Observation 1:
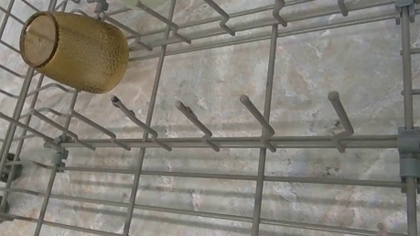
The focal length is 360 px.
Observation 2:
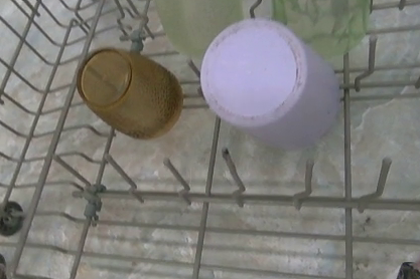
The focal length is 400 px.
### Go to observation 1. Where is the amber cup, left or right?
left

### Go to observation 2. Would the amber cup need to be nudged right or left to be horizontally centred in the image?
right

